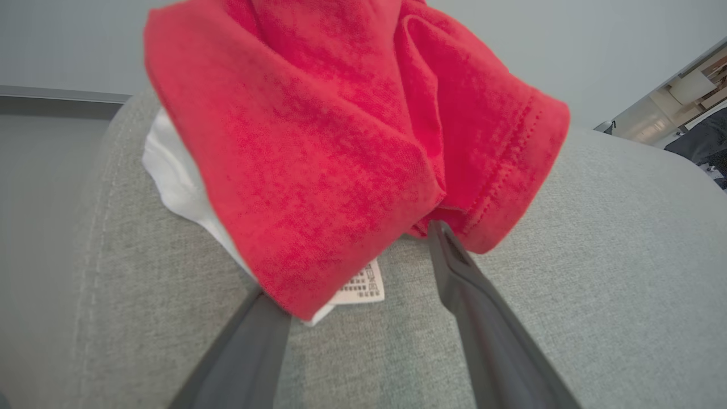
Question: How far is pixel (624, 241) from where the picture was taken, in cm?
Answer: Close to 22.4 cm.

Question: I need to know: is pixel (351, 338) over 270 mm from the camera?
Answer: No.

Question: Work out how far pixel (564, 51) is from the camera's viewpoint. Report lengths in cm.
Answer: Looks like 57.6 cm.

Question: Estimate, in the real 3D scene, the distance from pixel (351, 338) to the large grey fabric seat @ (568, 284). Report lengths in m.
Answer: Estimated: 0.141 m.

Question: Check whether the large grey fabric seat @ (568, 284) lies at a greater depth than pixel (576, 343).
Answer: Yes.

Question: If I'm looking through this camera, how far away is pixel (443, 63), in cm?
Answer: Roughly 10.4 cm.

